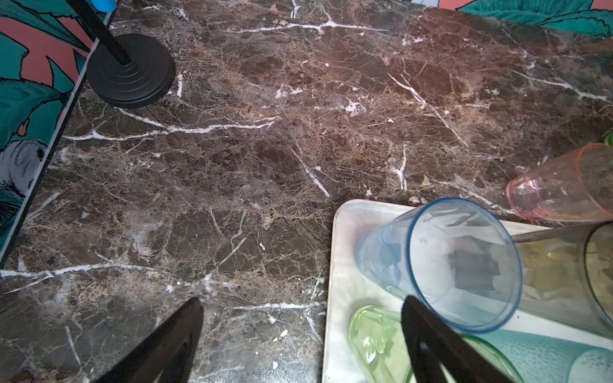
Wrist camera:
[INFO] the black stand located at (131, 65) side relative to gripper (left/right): Left
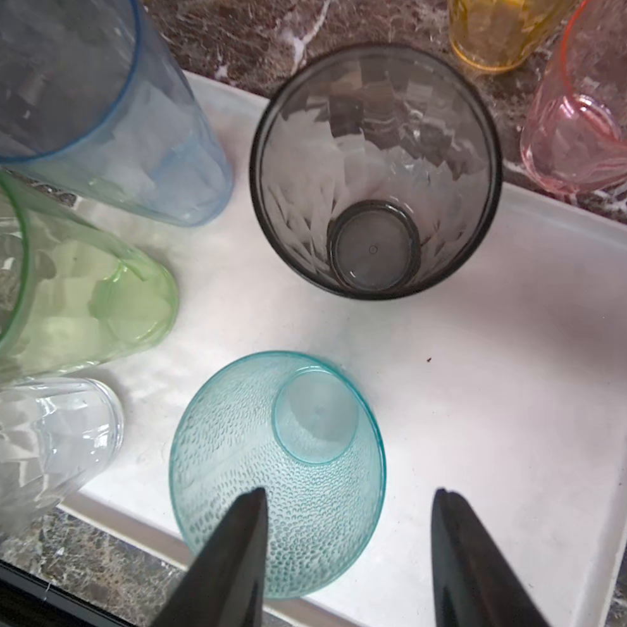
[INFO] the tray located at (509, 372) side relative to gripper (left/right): Right
